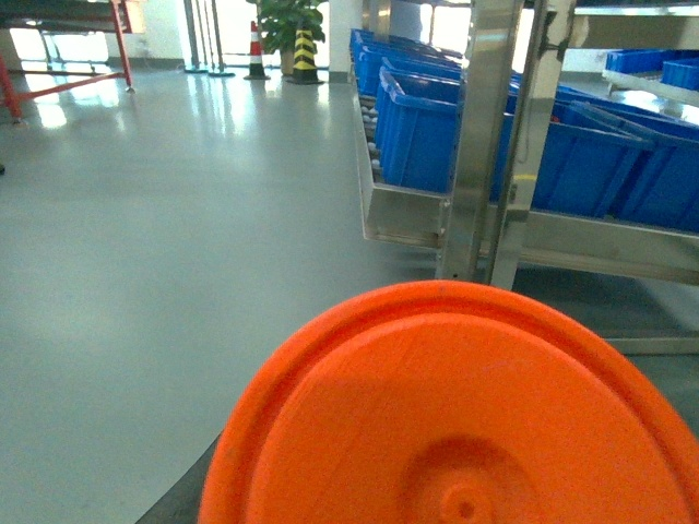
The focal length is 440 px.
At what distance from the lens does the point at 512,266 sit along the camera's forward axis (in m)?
0.736

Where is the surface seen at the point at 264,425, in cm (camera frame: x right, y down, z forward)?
(-1.7, 2.8, 8.0)

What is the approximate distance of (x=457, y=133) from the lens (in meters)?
0.693

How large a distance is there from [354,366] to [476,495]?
3.2 centimetres

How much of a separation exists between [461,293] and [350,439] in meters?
0.034

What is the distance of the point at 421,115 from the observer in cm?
76.1

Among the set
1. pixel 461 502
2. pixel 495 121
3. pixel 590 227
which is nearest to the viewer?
pixel 461 502

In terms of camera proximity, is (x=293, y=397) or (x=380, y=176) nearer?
(x=293, y=397)

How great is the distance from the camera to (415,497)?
78mm

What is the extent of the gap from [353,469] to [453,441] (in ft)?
0.062

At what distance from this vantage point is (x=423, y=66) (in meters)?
1.391

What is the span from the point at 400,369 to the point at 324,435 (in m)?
0.018

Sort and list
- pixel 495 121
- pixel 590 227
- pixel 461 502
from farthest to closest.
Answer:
pixel 590 227 > pixel 495 121 > pixel 461 502

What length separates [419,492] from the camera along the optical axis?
0.078 meters

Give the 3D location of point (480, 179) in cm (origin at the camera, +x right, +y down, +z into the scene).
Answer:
(19.8, -14.9, 71.0)

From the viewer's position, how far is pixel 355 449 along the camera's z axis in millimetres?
79

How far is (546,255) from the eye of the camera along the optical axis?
0.861 metres

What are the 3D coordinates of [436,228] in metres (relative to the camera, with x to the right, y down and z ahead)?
(0.145, -0.079, 0.810)

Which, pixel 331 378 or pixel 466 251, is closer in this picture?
pixel 331 378

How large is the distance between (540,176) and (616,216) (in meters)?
0.204

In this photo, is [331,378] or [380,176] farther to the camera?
[380,176]

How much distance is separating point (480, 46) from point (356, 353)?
649mm

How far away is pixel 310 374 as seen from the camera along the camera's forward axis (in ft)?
0.269
